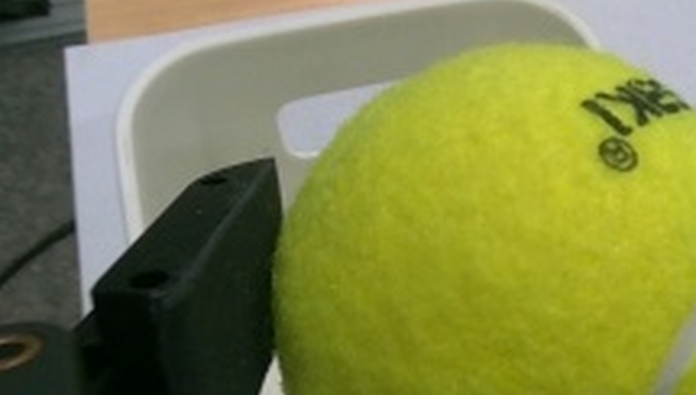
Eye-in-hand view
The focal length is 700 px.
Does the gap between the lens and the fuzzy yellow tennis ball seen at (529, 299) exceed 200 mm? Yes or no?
No.

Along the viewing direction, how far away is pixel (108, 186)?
258 mm.

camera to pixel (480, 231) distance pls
75 mm.

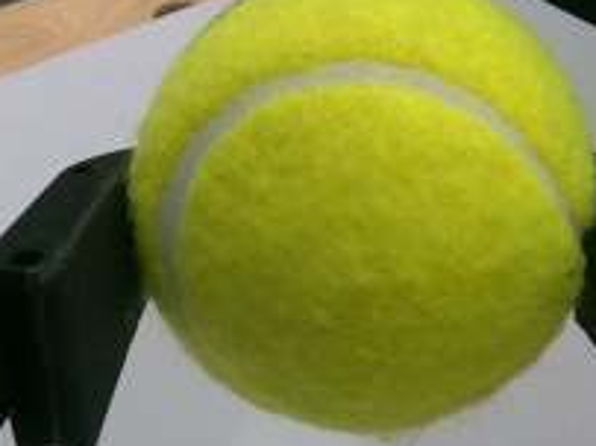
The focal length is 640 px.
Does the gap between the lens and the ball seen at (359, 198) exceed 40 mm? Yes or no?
Yes.

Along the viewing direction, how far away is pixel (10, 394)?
77 mm.

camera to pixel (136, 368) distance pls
254 mm.

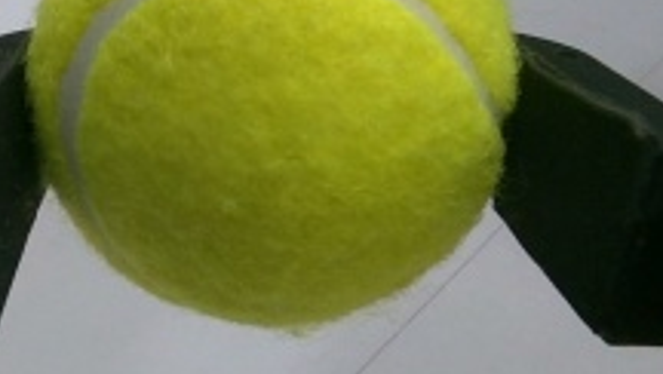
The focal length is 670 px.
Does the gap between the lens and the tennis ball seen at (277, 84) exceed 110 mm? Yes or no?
No.

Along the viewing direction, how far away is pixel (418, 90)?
79 mm.

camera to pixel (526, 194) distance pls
101 mm.

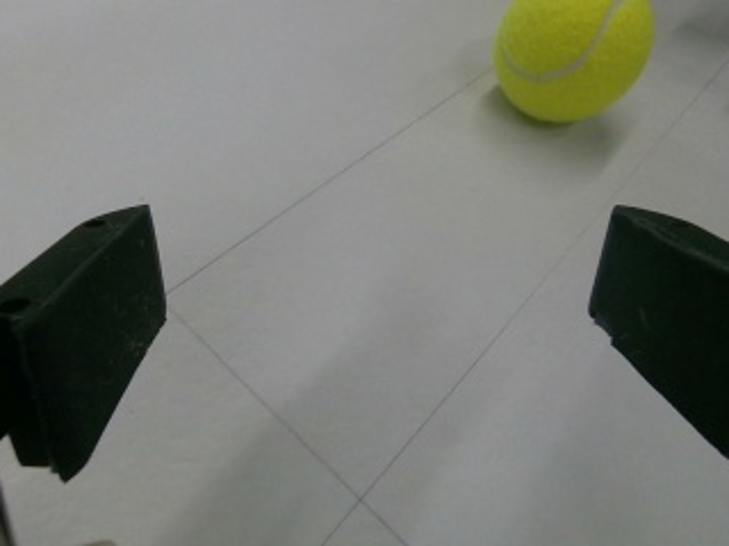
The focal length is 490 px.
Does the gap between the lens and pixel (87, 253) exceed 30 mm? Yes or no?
Yes.

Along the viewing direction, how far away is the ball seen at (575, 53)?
203 mm.

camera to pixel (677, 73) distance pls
291 mm.

